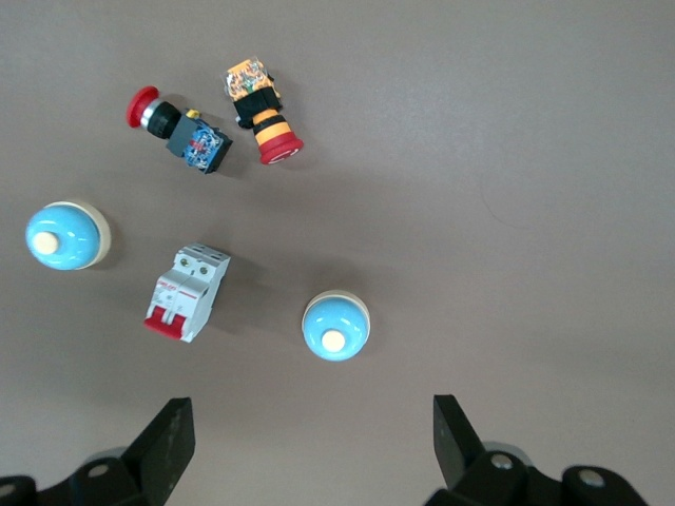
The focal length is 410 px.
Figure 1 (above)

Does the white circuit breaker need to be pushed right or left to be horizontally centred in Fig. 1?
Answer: right
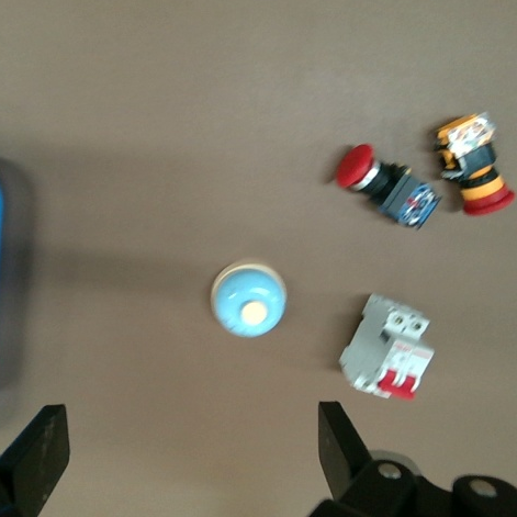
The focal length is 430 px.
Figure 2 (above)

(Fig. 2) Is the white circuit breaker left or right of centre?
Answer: right
